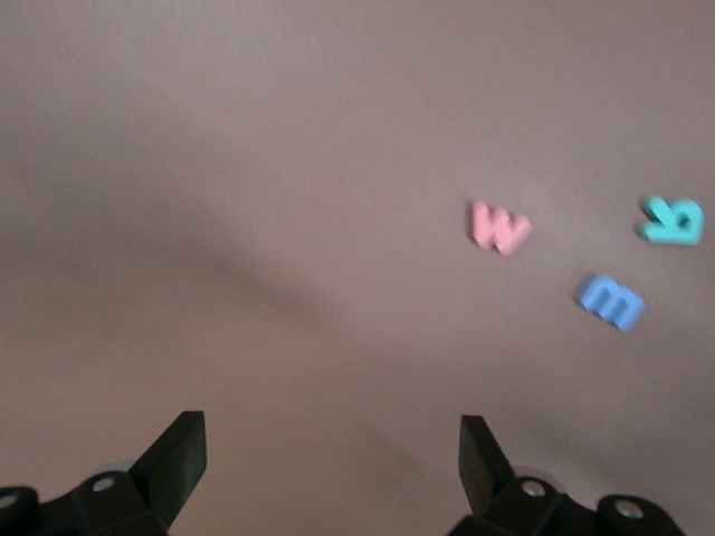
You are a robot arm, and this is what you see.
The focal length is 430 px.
Lengthwise, the blue letter at (615,302) comes in at around 4.0 cm.
A gripper closing on the blue letter at (615,302) needs an opening of about 2.4 cm.
